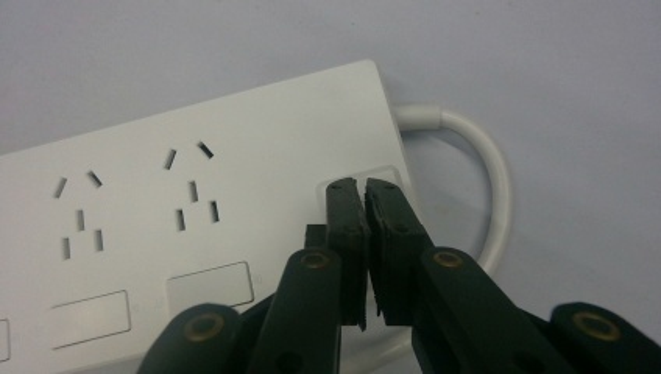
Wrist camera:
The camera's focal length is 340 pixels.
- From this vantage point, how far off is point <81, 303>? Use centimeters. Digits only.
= 11.9
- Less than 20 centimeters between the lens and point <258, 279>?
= yes
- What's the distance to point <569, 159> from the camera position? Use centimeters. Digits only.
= 13.7
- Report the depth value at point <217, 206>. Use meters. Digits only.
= 0.122
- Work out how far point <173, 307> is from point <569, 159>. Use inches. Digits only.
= 6.4
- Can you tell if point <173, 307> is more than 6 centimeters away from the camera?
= yes
